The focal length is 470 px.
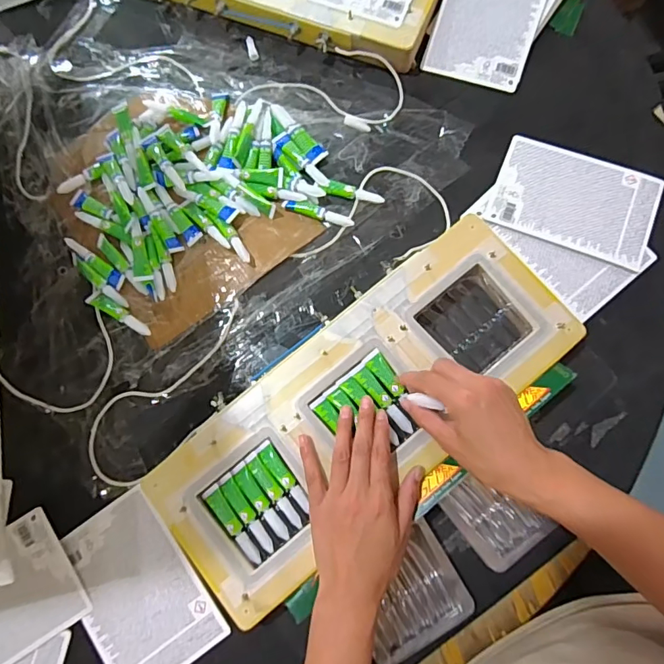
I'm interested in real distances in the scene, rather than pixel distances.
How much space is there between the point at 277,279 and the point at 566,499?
340mm

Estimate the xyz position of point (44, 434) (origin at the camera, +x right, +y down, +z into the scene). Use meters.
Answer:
(-0.302, 0.107, 0.496)

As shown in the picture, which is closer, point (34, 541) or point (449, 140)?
point (34, 541)

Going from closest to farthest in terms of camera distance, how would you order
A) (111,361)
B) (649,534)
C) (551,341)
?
(649,534) → (551,341) → (111,361)

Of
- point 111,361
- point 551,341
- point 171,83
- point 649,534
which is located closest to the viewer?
point 649,534

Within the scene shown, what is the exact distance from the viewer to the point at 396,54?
1.784 feet

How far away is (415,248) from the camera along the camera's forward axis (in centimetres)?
50.2

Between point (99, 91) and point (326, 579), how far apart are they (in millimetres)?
602

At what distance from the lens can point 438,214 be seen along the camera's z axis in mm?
529

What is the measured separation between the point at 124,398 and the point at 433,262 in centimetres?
35.3

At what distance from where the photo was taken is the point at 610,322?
1.636 feet

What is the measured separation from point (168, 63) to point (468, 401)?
537 mm

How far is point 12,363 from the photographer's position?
0.514m

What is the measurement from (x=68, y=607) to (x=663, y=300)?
0.676 m

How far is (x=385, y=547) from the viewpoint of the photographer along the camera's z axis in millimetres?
394

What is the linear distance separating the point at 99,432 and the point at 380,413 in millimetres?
294

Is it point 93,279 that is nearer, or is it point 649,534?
point 649,534

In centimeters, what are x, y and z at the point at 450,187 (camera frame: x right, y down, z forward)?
(13.3, -16.3, 53.3)

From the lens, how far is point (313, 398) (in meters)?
0.462

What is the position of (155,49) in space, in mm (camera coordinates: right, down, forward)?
(-220, -352, 588)

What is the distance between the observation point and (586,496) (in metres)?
0.345

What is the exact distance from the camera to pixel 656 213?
50.9 centimetres
